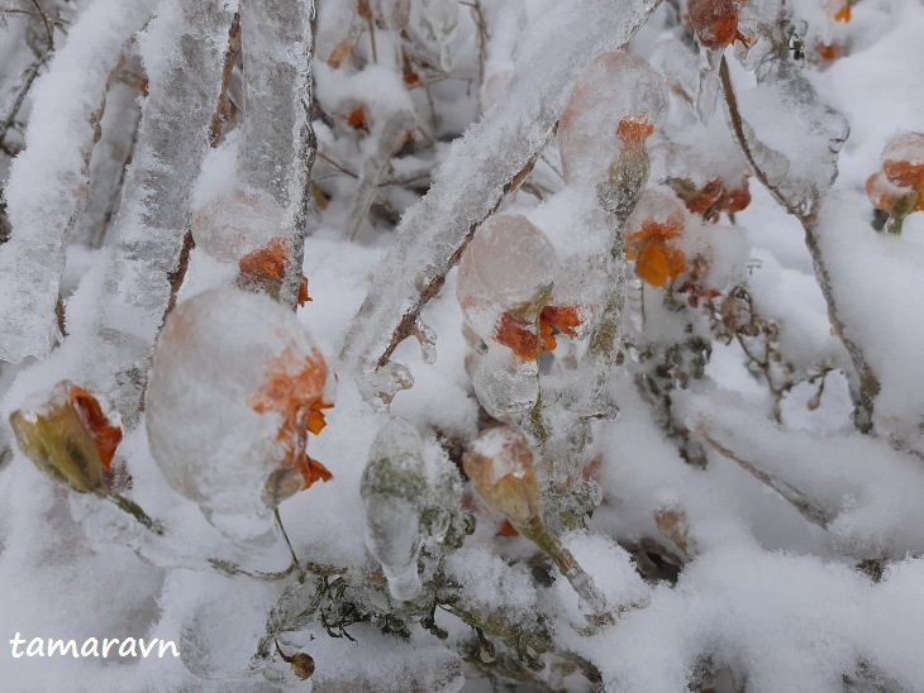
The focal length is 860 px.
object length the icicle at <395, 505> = 3 cm.
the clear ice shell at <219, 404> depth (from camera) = 14 cm.
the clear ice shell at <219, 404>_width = 3 cm.
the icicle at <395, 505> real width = 1 cm.
